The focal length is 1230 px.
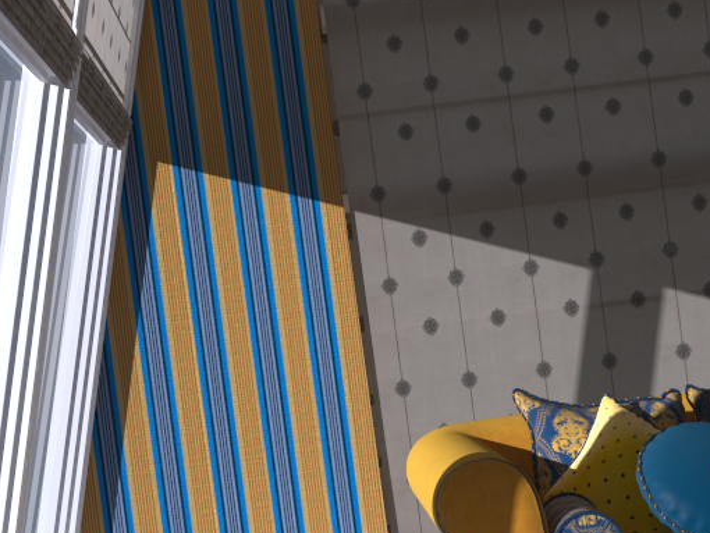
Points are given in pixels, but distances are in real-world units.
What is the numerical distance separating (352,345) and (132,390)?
3.34 feet

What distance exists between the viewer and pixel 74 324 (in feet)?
17.8

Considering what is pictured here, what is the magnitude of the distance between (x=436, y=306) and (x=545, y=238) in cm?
60

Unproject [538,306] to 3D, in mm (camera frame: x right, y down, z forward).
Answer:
(845, 188, 5728)

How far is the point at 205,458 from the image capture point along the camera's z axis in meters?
5.56

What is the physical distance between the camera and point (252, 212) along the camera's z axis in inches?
222

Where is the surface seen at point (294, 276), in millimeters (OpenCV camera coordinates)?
(-277, 46, 5626)

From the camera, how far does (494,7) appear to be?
5.78 m

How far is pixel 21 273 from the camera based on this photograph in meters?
4.04

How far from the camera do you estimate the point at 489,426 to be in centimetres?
439

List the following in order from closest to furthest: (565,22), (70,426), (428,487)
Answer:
(428,487) → (70,426) → (565,22)

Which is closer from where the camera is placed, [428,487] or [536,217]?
[428,487]

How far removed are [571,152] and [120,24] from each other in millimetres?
2124

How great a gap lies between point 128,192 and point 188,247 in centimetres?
36

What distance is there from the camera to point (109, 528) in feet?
18.1

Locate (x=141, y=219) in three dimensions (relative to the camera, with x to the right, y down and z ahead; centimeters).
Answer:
(-97, -21, 559)

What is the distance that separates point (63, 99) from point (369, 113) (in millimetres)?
1936

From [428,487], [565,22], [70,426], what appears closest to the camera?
[428,487]

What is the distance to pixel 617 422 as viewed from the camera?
13.0ft

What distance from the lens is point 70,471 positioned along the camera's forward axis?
541 centimetres

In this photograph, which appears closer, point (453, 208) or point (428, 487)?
point (428, 487)

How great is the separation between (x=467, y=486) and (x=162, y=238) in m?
2.50

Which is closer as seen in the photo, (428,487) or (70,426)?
(428,487)
